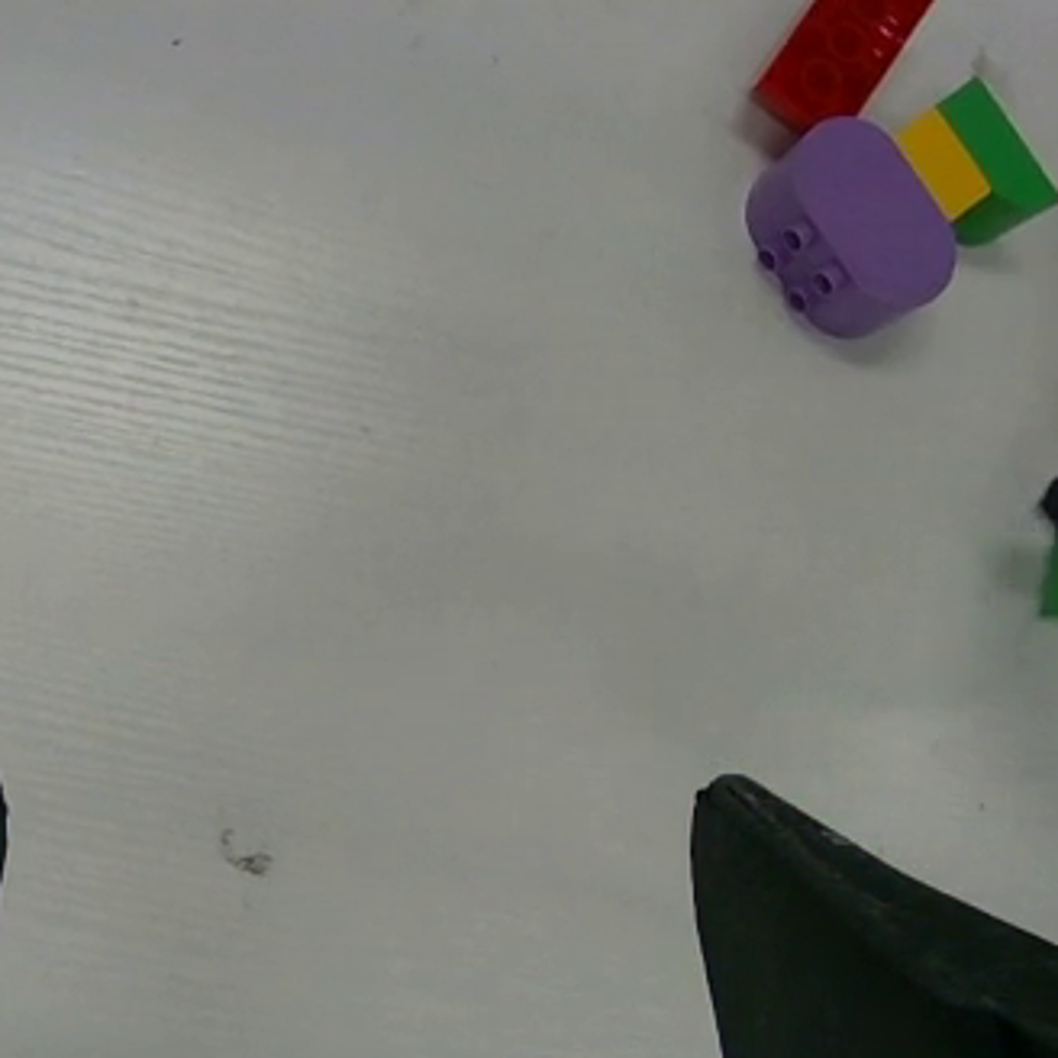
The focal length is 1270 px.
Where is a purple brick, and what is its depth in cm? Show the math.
Pixel: (853, 233)
Edges: (793, 150), (902, 314)
Size in the image = √((902 − 793)² + (314 − 150)²) = 197 px
Physical size ≈ 5.8 cm
Depth = focal length × physical size ÷ size in the image = 1270 × 5.8 ÷ 197 = 37.4 cm
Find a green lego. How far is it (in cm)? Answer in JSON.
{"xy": [1024, 191], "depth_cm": 38.2}
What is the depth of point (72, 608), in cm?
35.5
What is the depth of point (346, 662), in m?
0.368
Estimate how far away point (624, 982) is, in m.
0.377
